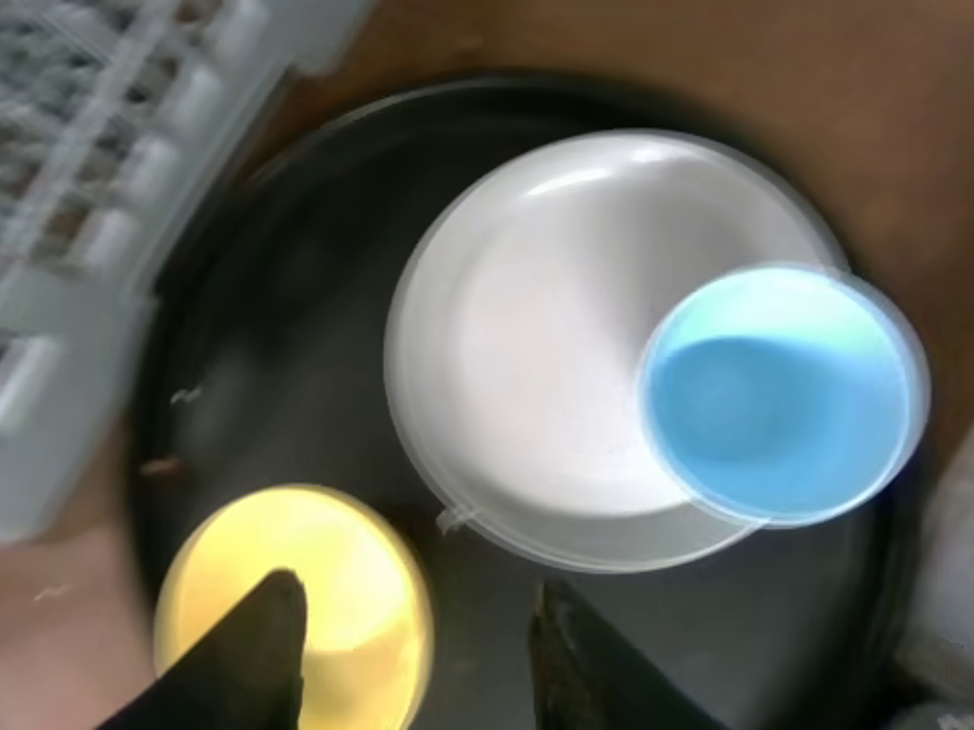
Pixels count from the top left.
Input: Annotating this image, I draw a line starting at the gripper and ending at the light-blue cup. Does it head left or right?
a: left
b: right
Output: b
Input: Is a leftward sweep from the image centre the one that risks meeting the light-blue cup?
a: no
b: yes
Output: a
